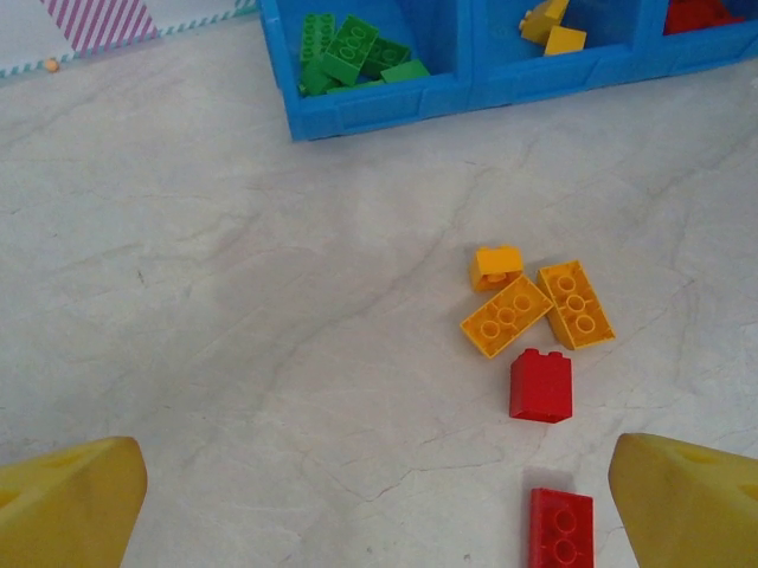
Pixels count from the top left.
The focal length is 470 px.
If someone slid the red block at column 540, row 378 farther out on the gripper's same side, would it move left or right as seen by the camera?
right

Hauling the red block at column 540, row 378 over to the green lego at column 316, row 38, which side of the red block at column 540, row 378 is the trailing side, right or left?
right

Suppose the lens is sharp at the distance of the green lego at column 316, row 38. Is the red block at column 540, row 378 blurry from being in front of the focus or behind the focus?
in front of the focus

